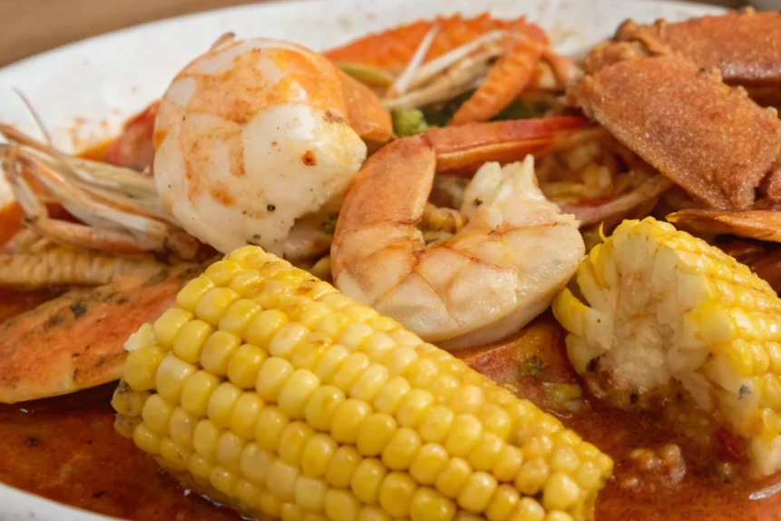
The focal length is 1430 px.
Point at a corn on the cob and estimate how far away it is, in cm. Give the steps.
Position in the image: (347, 425)
Endpoints: (134, 340), (590, 519)
Size in the image = √((590 - 134)² + (519 - 340)²) = 490 px
Real size ≈ 8.3 cm
Distance from the camera = focal length × real size / size in the image = 1430 × 8.3 / 490 = 24.2 cm
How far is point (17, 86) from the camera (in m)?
0.345
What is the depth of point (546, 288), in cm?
26.9
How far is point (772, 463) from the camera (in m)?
0.256
